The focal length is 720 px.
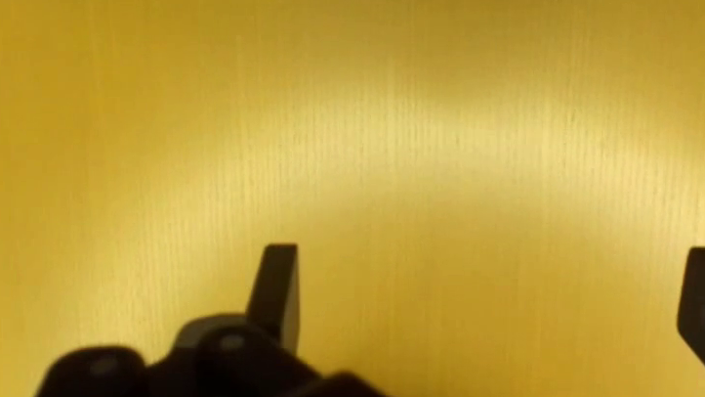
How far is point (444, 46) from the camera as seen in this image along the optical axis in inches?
18.90

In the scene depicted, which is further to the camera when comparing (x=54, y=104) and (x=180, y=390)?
(x=54, y=104)

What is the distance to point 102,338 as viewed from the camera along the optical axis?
57.6cm

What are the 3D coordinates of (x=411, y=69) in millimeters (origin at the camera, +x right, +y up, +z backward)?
(40, 88, -487)

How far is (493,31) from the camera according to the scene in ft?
1.553

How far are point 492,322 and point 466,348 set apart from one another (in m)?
0.029

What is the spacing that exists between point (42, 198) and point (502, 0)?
1.209 feet

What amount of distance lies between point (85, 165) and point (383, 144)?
0.735 feet

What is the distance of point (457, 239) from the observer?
0.516m

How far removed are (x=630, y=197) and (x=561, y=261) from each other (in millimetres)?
65

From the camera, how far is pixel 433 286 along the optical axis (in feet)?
1.733

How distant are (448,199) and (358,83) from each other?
104 mm

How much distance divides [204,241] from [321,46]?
0.562 ft

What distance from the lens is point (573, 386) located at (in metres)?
0.536

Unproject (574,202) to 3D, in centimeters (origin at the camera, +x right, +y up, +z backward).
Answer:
(15.5, -0.3, -49.8)

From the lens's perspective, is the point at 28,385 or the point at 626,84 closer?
the point at 626,84

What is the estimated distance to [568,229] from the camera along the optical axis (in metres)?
0.503

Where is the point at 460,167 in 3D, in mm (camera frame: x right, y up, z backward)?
(76, 22, -501)

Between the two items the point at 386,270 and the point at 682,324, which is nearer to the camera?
the point at 682,324

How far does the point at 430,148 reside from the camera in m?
0.500

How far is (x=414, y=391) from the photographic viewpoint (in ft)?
1.817

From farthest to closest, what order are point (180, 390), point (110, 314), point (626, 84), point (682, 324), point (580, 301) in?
1. point (110, 314)
2. point (580, 301)
3. point (626, 84)
4. point (682, 324)
5. point (180, 390)

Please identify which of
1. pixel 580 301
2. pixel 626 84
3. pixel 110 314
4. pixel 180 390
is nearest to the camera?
pixel 180 390
